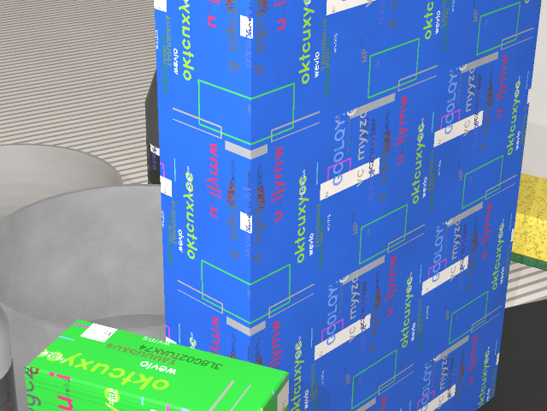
range to pixel <199, 323> (mm) ... 498
lens-to-pixel <69, 316> distance (mm) ... 724
point-to-point distance pixel <120, 321>–pixel <69, 316> (mm) ... 33
nearer item, pixel <426, 101> vs pixel <520, 218> ... pixel <426, 101>
pixel <120, 321> or pixel <87, 176> farther away ... pixel <87, 176>
pixel <77, 395> depth from viewpoint (mm) ... 418
